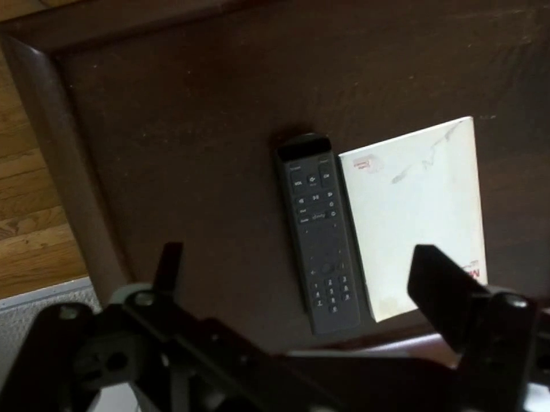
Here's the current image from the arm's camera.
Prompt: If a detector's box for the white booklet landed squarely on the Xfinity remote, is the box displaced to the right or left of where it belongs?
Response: Left.

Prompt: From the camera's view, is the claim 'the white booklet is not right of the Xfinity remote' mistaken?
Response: Yes.

